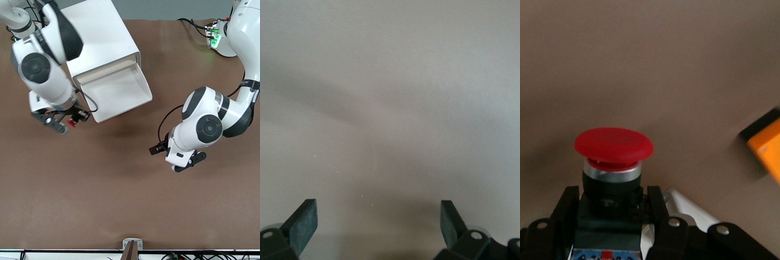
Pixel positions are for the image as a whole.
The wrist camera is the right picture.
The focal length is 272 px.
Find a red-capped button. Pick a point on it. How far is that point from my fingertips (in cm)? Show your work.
Where the fingertips would meet: at (613, 199), depth ≈ 16.4 cm
Red-capped button: at (613, 146), depth ≈ 12.5 cm
Forward = object depth − fingertip depth = 12.5 − 16.4 = -3.9 cm
Right of the fingertips ≈ 0.3 cm
Down from the fingertips ≈ -3.9 cm
Distance = √(forward² + right² + down²) = √((-3.9)² + 0.3² + (-3.9)²) = 5.5 cm
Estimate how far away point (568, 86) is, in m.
0.40
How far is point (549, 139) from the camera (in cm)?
41.2
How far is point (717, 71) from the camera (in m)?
0.40
